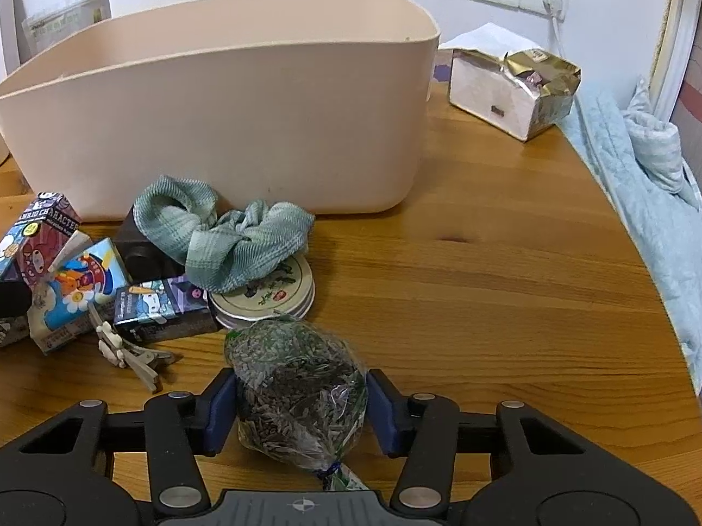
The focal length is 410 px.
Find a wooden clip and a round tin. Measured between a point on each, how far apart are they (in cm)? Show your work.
Wooden clip: at (126, 349), depth ≈ 18.4 cm
Round tin: at (265, 292), depth ≈ 19.3 cm
Difference in the image plane ≈ 7.4 cm
Depth difference = 19.3 - 18.4 = 0.9 cm
Straight-line distance = sqrt(difference in the image plane^2 + depth difference^2) = sqrt(7.4^2 + 0.9^2) = 7.5 cm
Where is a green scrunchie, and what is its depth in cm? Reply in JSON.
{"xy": [224, 235], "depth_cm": 18.2}
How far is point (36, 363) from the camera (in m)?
0.195
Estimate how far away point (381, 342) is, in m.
0.197
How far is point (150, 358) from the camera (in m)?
0.182
